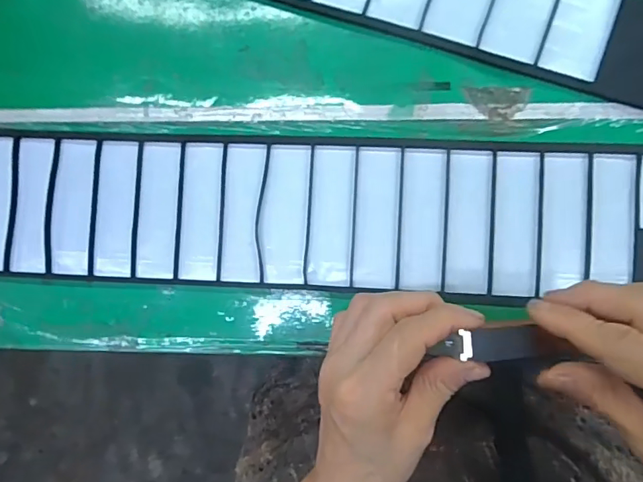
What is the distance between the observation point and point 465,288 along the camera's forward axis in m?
0.305

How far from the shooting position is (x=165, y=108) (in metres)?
0.337

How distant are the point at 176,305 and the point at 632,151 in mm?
299

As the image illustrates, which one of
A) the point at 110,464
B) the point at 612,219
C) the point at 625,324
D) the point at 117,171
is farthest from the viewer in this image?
the point at 110,464

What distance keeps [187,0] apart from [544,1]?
230 mm

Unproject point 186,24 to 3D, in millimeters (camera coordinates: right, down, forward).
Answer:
(-90, -145, 344)

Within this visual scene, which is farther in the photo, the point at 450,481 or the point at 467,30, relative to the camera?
the point at 450,481

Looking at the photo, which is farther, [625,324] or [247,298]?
[247,298]

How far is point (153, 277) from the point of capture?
321 millimetres

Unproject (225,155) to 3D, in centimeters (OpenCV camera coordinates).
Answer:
(-6.2, -5.4, 32.7)

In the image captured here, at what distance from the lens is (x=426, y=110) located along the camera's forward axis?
1.045 feet

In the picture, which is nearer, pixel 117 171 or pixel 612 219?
pixel 612 219

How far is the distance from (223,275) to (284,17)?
174 millimetres

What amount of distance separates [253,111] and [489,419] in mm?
282

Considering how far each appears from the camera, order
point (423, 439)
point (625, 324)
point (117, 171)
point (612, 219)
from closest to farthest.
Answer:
point (625, 324) → point (423, 439) → point (612, 219) → point (117, 171)

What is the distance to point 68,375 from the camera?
3.411 feet

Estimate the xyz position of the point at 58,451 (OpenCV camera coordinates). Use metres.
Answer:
(-0.565, 0.454, 1.055)

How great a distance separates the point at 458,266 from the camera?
307 millimetres

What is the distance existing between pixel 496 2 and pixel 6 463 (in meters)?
1.186

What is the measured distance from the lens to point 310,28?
0.333 metres

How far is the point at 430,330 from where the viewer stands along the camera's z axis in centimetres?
22.2

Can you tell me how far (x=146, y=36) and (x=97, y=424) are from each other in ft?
3.112

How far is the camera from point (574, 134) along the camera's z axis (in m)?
0.306
